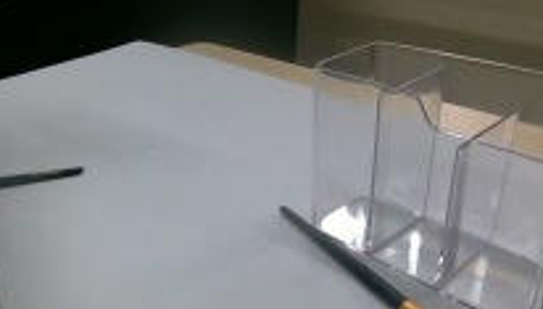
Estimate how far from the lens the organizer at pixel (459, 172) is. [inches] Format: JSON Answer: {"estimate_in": 10.2}
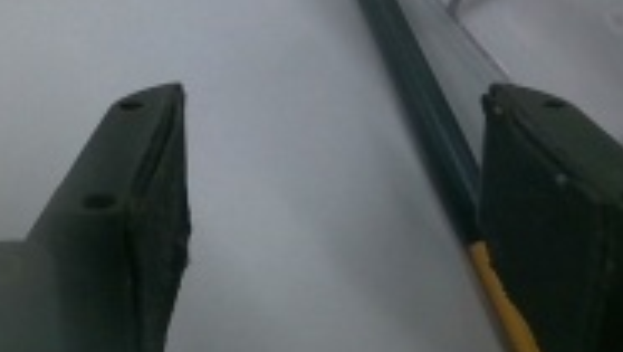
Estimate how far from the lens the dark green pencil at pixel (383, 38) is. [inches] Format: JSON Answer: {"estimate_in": 5.7}
